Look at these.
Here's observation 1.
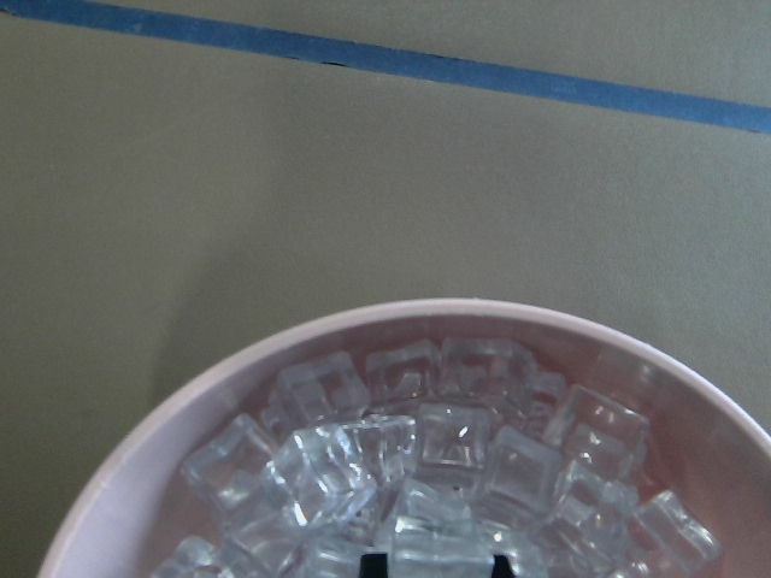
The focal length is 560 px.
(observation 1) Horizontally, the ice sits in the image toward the right.
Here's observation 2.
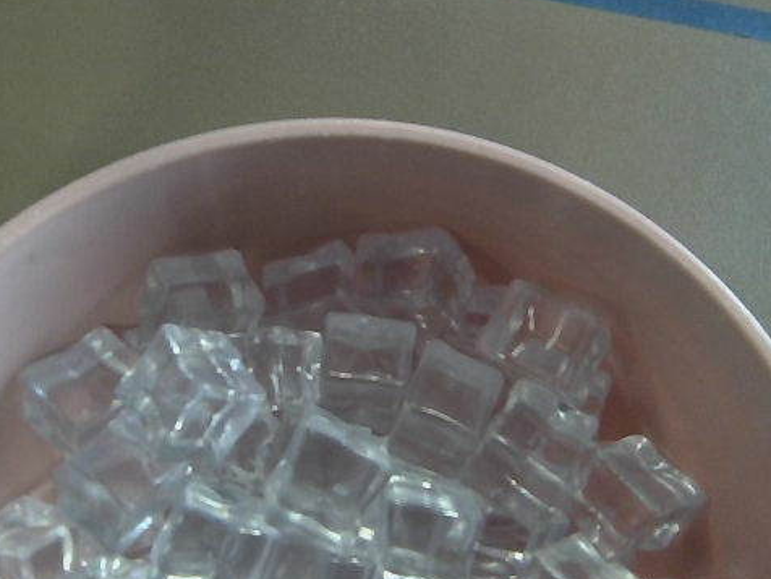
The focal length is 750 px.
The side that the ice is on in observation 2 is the left.
